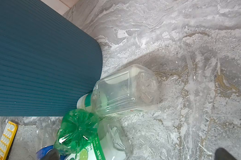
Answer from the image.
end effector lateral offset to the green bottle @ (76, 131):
left 81 millimeters
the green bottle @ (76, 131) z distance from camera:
216 millimeters
